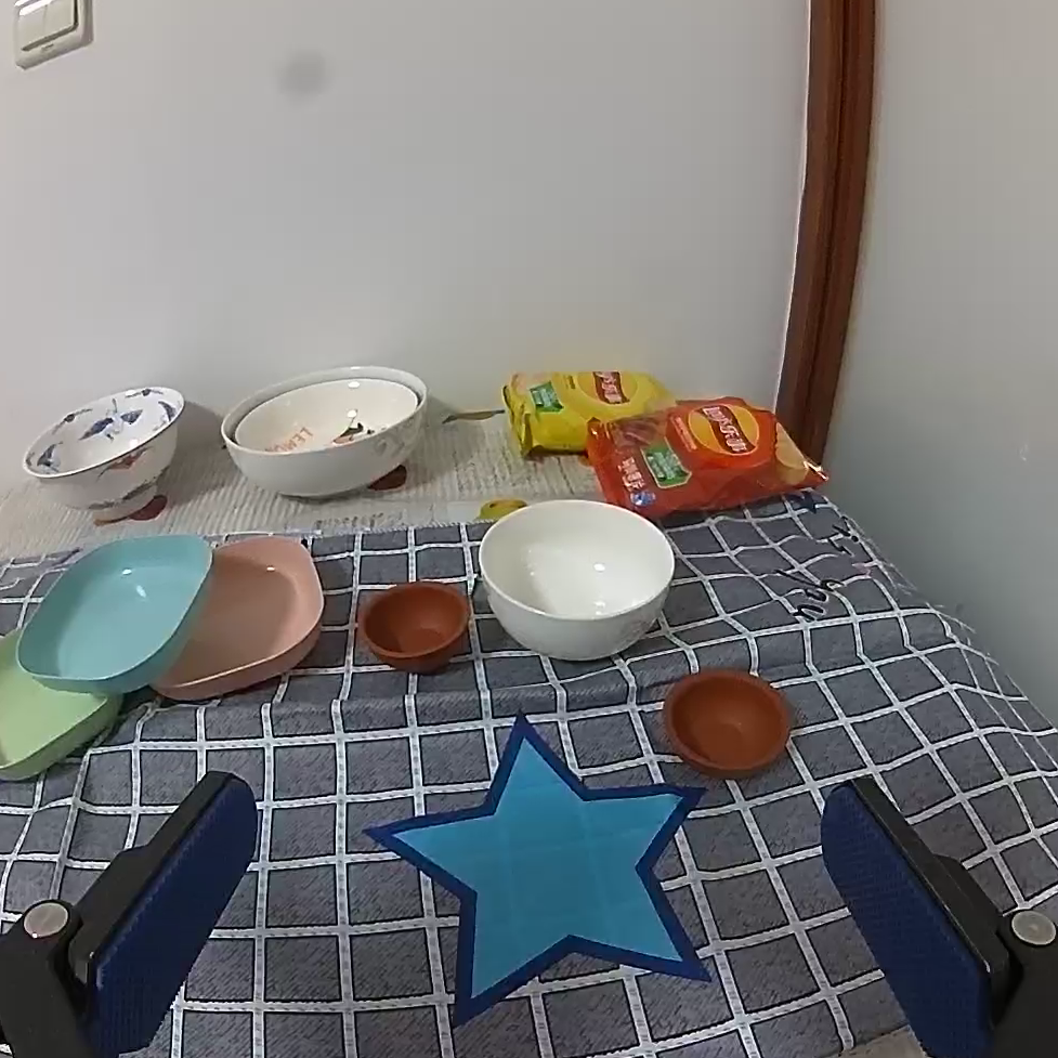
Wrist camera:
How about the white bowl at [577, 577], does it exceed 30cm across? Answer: No
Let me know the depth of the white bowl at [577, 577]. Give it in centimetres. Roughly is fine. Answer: 46cm
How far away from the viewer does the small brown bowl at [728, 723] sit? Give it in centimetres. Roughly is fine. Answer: 37cm
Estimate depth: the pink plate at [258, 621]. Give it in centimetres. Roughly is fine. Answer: 45cm
